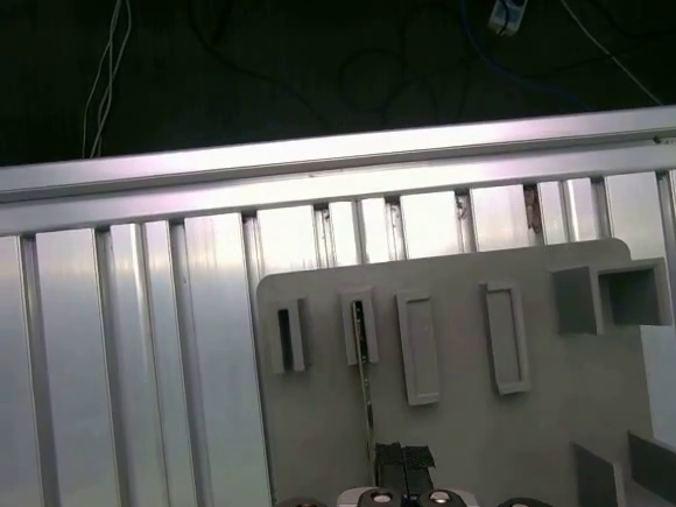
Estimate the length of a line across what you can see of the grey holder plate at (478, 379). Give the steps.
True span ≈ 20.9 cm
Edges: (264, 406), (643, 371)
Span in the image = sqrt((643 - 264)^2 + (406 - 371)^2) = 381 px
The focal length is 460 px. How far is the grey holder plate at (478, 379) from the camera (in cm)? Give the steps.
Depth = focal length * true span / span in the image = 460 * 20.9 / 381 = 25.2 cm
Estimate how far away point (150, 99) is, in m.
1.078
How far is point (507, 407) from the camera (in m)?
0.249
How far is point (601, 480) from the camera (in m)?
0.224
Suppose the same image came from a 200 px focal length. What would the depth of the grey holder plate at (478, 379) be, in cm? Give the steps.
Depth = focal length * true span / span in the image = 200 * 20.9 / 381 = 11.0 cm
